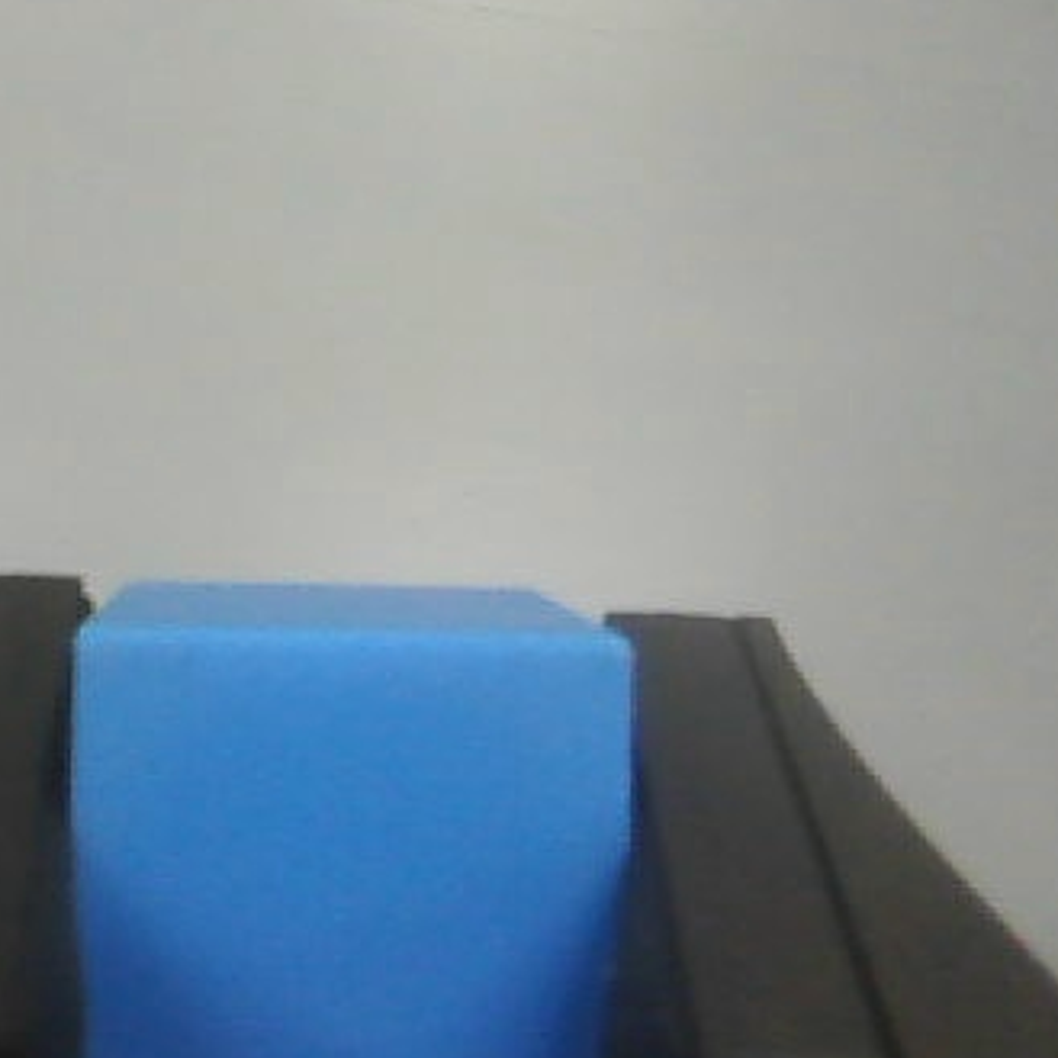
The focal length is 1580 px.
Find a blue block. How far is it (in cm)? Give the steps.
Position in the image: (355, 892)
Edge pixels: (78, 895), (614, 906)
Size in pixels = √((614 - 78)² + (906 - 895)²) = 536 px
True size ≈ 3.1 cm
Depth = focal length · true size / size in pixels = 1580 · 3.1 / 536 = 9.1 cm
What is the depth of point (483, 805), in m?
0.092
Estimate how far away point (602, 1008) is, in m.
0.091
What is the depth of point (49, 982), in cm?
8.1
